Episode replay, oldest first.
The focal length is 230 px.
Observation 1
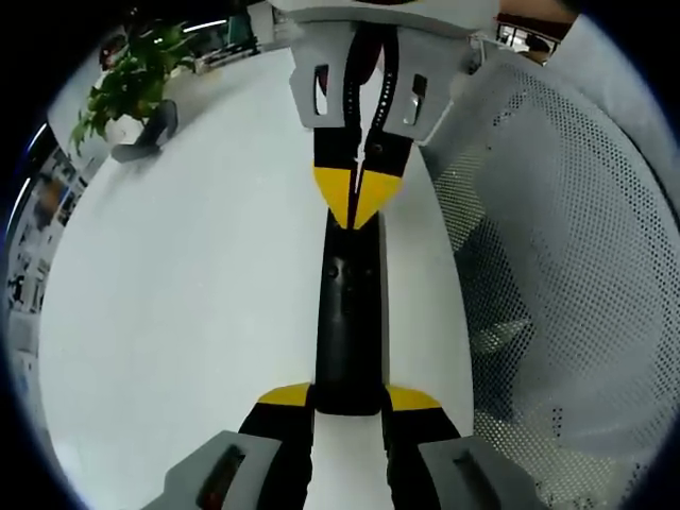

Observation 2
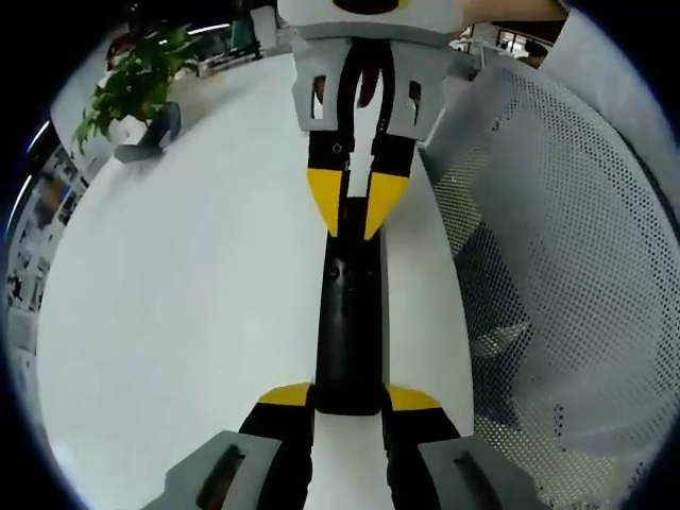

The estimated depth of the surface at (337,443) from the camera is four inches.
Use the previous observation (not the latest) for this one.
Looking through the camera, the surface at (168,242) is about seven inches away.
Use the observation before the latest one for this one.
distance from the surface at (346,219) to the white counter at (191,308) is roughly five inches
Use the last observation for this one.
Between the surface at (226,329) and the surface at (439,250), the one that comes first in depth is the surface at (226,329).
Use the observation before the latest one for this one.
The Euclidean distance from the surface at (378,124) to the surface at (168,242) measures nine inches.
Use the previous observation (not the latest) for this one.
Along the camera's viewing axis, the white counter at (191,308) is six inches out.
